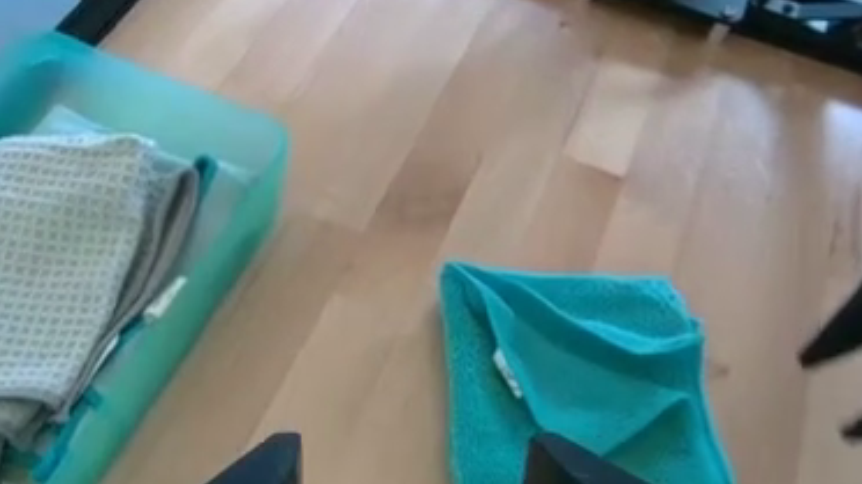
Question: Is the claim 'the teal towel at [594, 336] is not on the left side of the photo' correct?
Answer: yes

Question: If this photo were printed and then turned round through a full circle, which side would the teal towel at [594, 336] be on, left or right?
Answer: right

